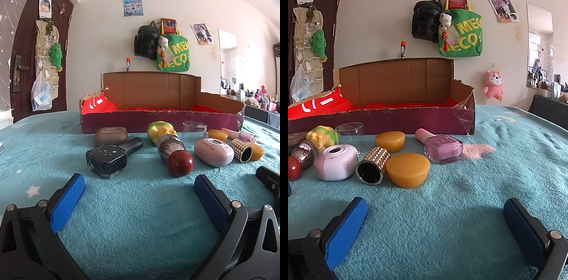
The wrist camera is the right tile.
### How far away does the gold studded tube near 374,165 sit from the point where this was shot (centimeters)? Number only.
13.1

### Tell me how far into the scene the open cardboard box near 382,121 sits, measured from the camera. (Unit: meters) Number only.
0.235

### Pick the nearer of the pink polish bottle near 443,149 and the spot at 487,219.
spot at 487,219

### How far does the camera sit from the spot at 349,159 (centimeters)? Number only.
14.1

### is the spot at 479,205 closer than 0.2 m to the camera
yes

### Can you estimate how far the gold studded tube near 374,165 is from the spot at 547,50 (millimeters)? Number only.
1696

